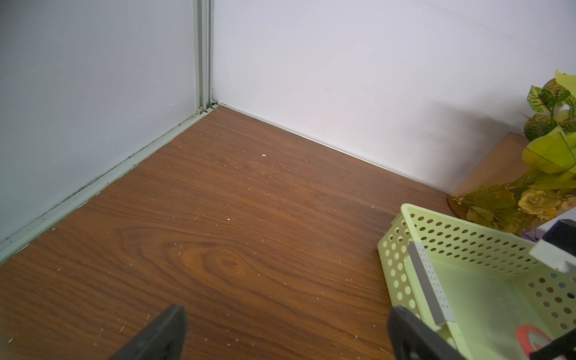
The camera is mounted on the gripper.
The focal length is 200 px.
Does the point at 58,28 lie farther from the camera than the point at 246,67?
No.

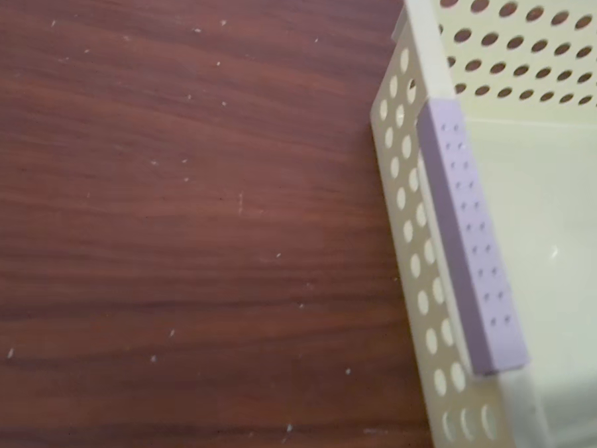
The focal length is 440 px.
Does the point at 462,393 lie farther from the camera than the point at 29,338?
No.

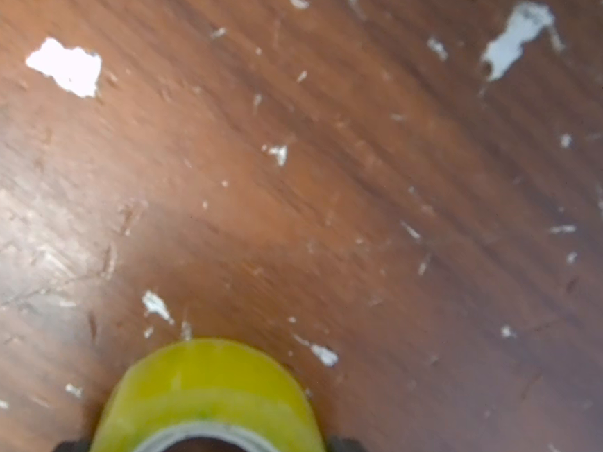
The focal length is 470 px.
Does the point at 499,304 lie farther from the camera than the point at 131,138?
Yes.

